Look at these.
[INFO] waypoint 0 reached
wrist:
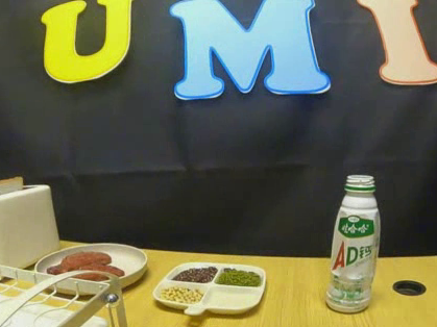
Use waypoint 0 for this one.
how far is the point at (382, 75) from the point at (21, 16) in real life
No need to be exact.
99 cm.
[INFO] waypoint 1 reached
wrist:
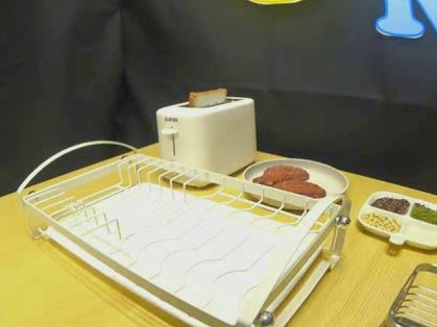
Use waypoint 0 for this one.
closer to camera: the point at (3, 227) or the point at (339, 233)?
The point at (339, 233).
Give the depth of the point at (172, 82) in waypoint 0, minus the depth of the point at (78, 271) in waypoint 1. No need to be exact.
36 cm.
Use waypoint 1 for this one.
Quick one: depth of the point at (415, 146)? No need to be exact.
69 cm.
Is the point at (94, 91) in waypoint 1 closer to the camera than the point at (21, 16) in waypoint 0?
No.
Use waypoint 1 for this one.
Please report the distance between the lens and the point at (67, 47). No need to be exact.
92 cm.
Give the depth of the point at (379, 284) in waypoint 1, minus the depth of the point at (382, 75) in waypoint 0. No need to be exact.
-33 cm.
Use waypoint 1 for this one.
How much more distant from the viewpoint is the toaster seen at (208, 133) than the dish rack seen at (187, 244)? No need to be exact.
18 cm.
